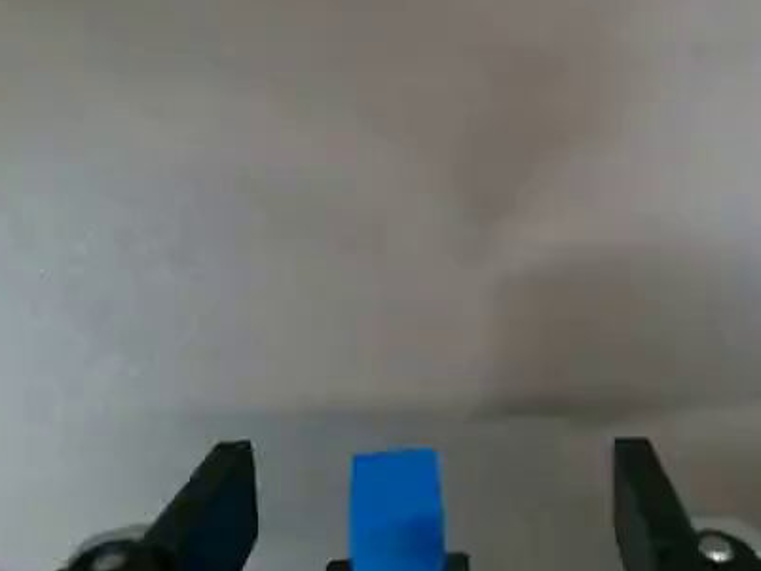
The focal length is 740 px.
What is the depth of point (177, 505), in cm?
11.6
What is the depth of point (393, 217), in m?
0.19
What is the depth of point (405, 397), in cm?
21.1
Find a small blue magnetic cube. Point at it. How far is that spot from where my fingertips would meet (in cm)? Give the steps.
Where the fingertips would meet: at (440, 454), depth ≈ 15.6 cm
Small blue magnetic cube: at (395, 526), depth ≈ 15.4 cm
Ahead = object depth - fingertip depth = 15.4 - 15.6 = -0.2 cm
Right of the fingertips ≈ -0.9 cm
Down from the fingertips ≈ 1.5 cm
Straight-line distance = √(ahead² + right² + down²) = √((-0.2)² + (-0.9)² + 1.5²) = 1.8 cm
